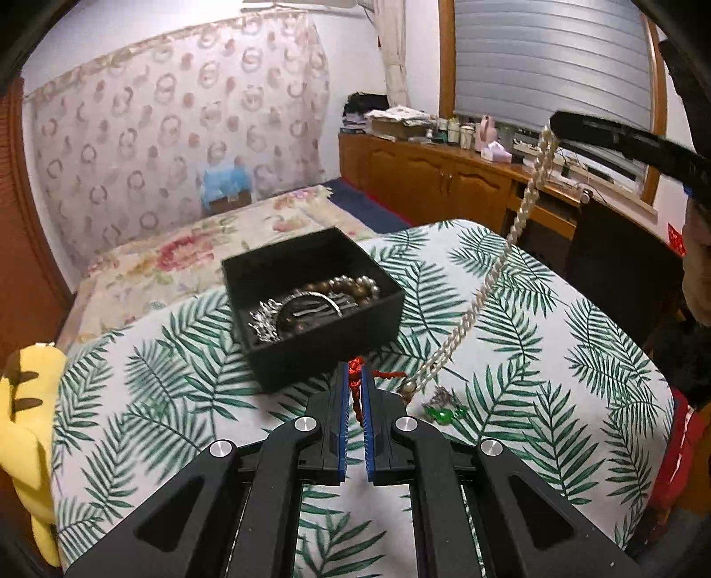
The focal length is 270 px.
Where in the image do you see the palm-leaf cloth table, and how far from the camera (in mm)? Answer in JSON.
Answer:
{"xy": [555, 355], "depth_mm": 223}

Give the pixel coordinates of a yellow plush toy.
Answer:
(26,422)

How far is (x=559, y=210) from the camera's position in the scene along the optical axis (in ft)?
3.09

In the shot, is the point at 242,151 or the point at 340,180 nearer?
the point at 340,180

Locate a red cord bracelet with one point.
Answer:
(355,378)

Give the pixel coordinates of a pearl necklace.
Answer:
(493, 276)

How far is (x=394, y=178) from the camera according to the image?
1.69 meters

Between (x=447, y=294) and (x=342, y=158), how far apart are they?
218.1 cm

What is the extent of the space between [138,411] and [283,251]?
218 millimetres

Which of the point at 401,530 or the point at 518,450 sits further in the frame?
the point at 518,450

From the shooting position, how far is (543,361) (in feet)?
0.72

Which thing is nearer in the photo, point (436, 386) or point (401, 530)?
point (401, 530)

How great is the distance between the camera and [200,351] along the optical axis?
0.761ft

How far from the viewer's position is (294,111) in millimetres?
1657

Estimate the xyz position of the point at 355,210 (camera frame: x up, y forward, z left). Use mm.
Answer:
(407, 1172, 0)

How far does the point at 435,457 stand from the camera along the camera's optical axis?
2.53 inches

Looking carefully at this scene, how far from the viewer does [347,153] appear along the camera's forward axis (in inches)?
78.92

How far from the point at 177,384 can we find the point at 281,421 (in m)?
0.11

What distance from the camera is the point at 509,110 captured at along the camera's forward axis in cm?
119.6

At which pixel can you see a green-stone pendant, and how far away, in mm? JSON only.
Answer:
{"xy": [444, 411], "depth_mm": 190}

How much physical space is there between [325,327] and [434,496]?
14.2 cm

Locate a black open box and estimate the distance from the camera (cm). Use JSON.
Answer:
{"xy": [310, 306], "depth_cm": 23.4}

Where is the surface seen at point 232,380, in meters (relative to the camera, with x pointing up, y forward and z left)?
(-0.066, 0.210, 0.105)
